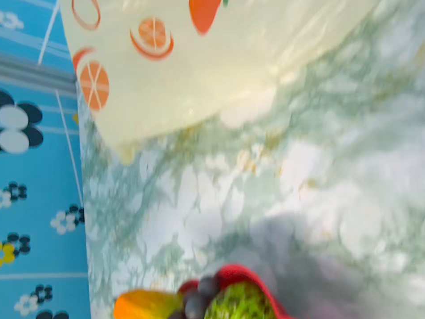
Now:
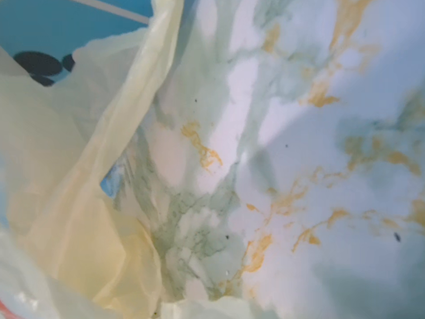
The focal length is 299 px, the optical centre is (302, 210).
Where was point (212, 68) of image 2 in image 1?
out of view
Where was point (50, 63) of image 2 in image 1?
out of view
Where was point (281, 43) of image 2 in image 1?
out of view
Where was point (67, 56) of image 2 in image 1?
out of view
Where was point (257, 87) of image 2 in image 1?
out of view
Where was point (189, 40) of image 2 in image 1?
out of view
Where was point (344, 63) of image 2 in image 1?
out of view
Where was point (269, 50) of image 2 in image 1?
out of view
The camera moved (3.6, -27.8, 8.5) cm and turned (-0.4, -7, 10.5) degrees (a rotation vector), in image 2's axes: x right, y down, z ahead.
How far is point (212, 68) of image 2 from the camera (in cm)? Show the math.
In image 1: out of view, so can't triangulate
Depth: about 12.9 cm
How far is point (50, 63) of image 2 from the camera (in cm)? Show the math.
In image 1: out of view, so can't triangulate
Depth: about 20.1 cm
